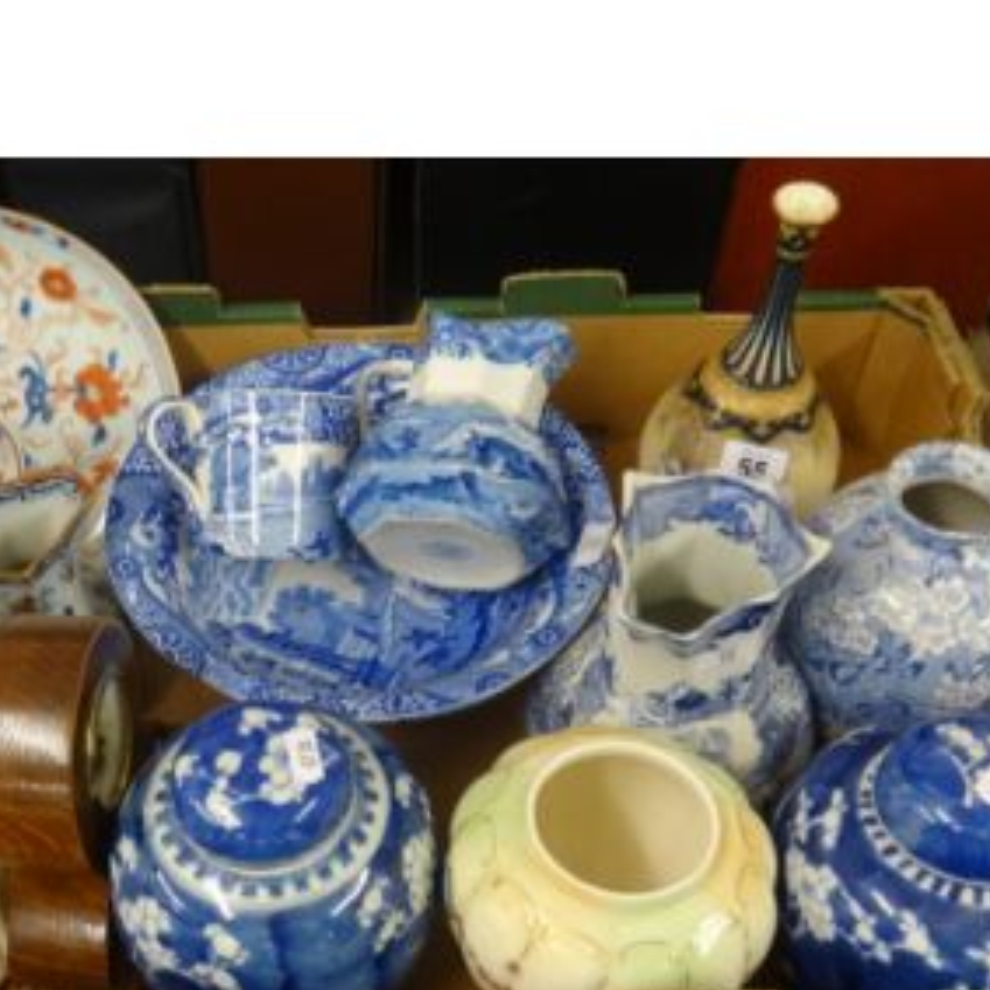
Operator: how wide is the blue and white plate at pixel [344, 596], more than 46 centimetres? Write 1 for yes and 0 for no.
Robot: 0
Operator: How far off is the blue and white jug at pixel [694, 631] from the blue and white plate at pixel [344, 596]?
Robot: 22.8 centimetres.
